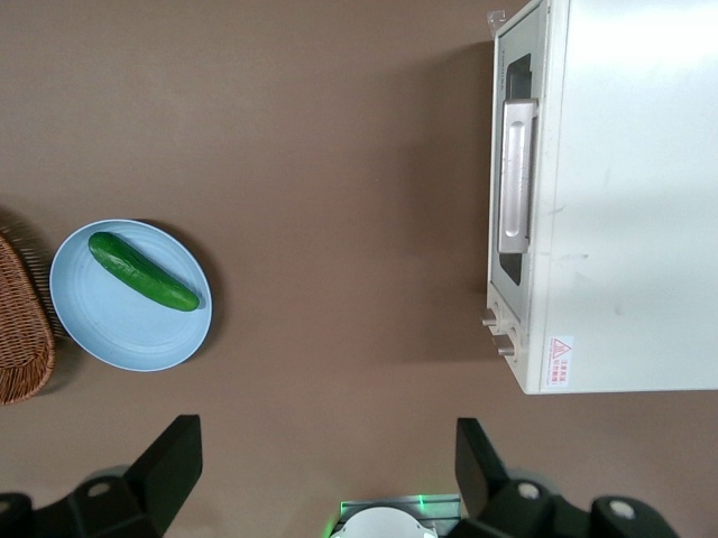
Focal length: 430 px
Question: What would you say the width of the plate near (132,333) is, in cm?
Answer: approx. 22.3 cm

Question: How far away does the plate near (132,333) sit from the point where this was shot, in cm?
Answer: approx. 63.2 cm

